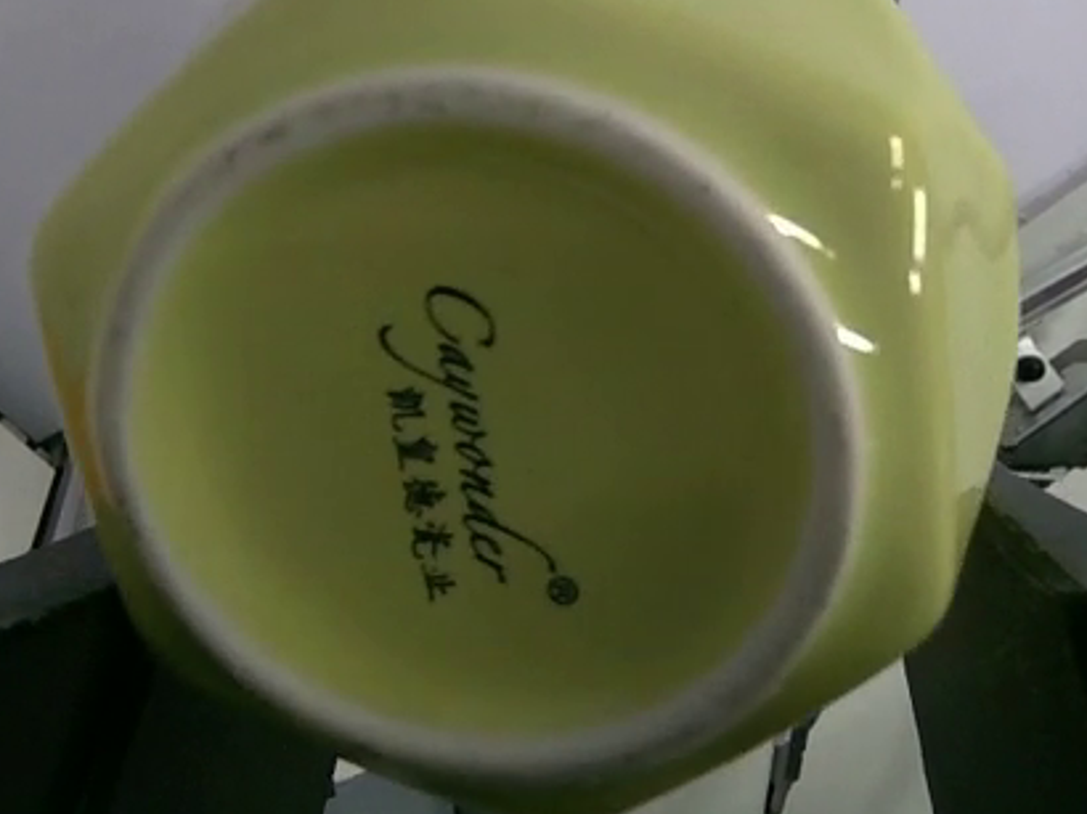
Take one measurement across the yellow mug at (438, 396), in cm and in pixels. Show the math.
True span ~ 7.0 cm
Opposite edges: (128, 598), (937, 72)
Span in the image = sqrt((937 - 128)**2 + (598 - 72)**2) = 965 px
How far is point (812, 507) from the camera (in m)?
0.067
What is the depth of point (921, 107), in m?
0.068
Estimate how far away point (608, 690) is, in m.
0.072
